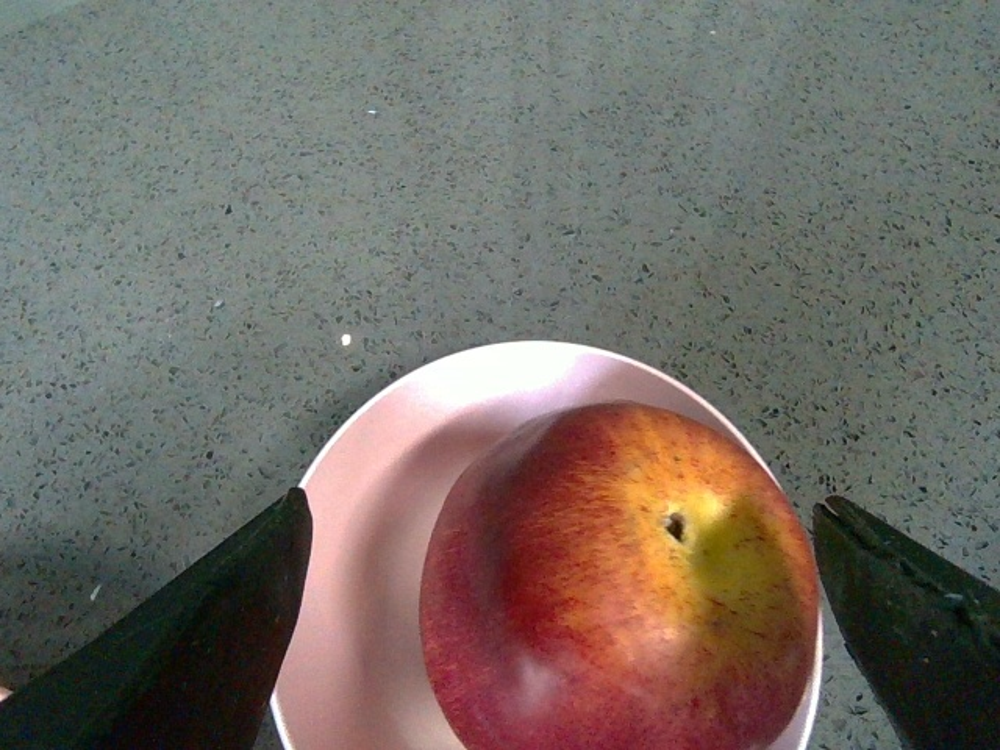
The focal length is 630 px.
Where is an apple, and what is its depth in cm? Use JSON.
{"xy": [619, 585], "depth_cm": 9.3}
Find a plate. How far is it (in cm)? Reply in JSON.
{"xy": [352, 691], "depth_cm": 14.4}
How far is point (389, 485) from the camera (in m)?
0.17
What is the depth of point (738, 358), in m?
0.21
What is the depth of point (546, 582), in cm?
9.5
